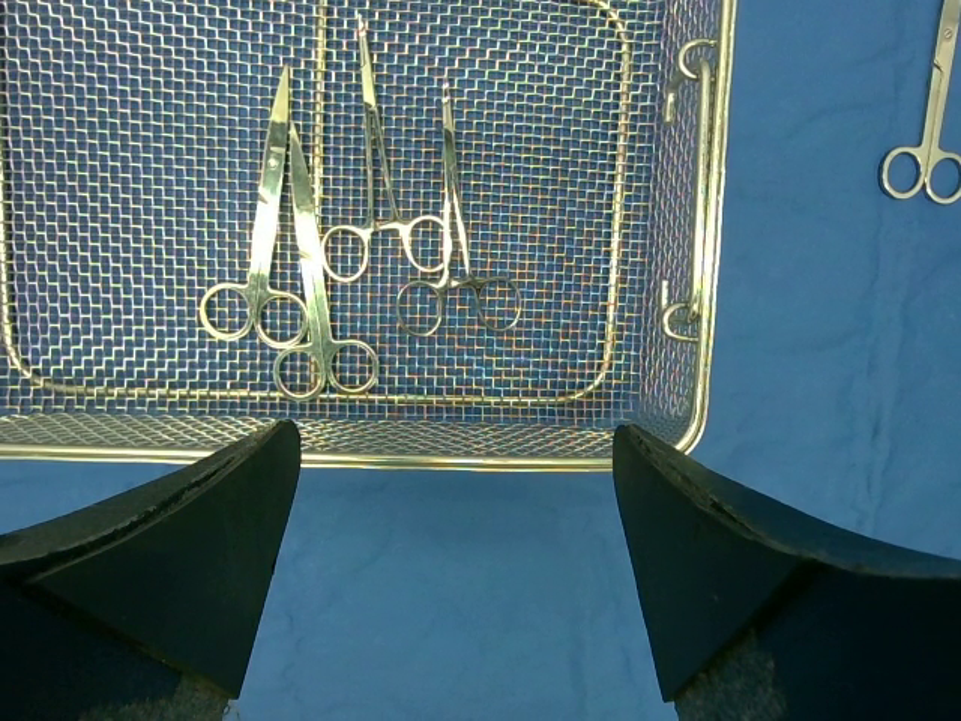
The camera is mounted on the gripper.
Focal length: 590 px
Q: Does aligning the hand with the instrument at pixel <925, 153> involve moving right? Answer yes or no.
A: yes
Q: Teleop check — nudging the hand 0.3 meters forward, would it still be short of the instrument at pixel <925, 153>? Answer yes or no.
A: no
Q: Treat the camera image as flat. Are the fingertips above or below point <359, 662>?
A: above
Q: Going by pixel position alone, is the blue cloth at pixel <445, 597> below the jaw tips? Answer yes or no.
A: yes
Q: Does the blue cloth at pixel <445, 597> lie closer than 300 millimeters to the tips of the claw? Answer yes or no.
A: yes
